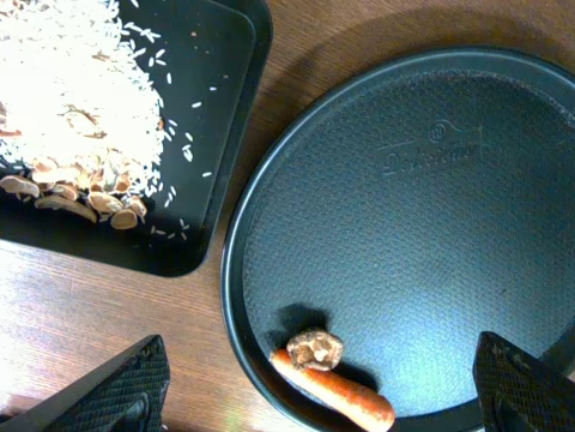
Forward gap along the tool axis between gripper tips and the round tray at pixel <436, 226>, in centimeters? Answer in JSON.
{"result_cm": 21.7}
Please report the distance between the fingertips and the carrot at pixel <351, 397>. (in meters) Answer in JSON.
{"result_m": 0.271}
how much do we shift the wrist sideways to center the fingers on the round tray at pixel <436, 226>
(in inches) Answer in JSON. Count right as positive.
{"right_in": 3.7}
